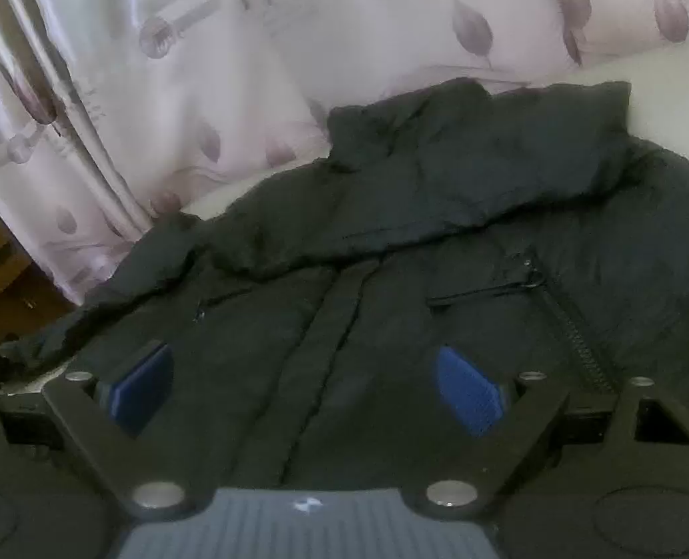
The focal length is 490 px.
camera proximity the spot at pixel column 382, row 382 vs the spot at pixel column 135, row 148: The spot at pixel column 382, row 382.
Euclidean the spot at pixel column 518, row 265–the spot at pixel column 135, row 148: 33.4 inches.
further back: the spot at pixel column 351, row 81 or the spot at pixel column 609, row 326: The spot at pixel column 351, row 81.
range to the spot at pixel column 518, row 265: 13.3 inches.
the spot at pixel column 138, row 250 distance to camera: 26.1 inches.
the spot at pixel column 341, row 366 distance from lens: 13.4 inches.
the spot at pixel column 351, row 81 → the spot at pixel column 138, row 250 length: 16.9 inches.
